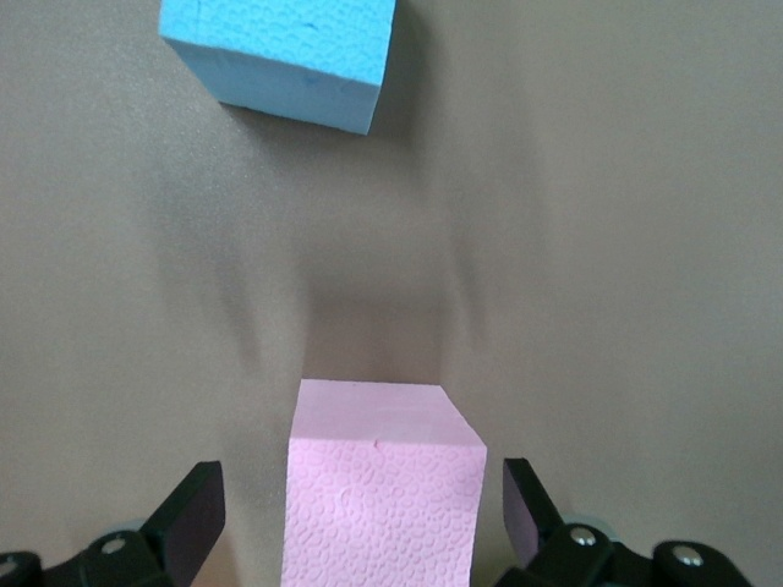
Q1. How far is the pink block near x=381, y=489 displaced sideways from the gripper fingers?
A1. I'd say 0.7 cm to the right.

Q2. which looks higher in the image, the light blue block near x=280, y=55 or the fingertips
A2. The light blue block near x=280, y=55 is higher in the image.

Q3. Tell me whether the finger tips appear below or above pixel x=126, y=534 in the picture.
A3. In the picture, the finger tips are above pixel x=126, y=534.

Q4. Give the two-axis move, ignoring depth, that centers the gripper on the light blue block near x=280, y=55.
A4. The offset is 2.0 cm to the left and 12.8 cm up.

